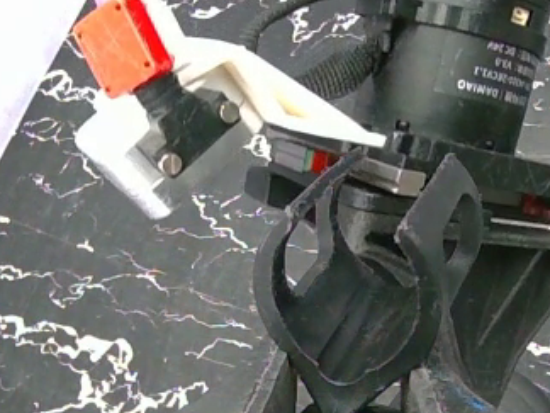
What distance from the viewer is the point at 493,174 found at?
191 mm

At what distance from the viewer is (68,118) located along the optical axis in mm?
618

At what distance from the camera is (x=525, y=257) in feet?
0.720

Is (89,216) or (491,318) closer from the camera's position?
(491,318)

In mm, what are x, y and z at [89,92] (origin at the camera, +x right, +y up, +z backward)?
(-162, 99, -621)

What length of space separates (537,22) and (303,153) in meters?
0.082

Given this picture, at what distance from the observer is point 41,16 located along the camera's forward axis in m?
0.644

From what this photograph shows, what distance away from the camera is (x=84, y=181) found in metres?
0.583

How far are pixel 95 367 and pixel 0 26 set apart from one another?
30.9cm

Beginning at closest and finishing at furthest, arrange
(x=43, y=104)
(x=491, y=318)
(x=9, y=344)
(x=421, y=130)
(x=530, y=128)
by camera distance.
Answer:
(x=421, y=130) < (x=491, y=318) < (x=530, y=128) < (x=9, y=344) < (x=43, y=104)

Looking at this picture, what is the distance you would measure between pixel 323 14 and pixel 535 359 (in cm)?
32.4

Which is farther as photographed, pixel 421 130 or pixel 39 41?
pixel 39 41

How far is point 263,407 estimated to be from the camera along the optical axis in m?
0.097

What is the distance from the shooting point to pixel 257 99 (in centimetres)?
17.7

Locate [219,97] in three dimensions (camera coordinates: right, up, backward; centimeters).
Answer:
(-1.3, 2.7, -17.3)

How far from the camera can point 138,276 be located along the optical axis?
1.722 feet

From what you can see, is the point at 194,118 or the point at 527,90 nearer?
the point at 194,118

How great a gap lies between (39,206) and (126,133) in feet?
1.492

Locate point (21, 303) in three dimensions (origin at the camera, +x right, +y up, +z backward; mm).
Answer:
(-203, -79, -557)

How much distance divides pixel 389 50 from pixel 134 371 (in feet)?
1.174

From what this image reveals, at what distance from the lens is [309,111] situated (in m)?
0.183

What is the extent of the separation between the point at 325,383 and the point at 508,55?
124 mm

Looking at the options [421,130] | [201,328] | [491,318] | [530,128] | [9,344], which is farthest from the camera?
[9,344]
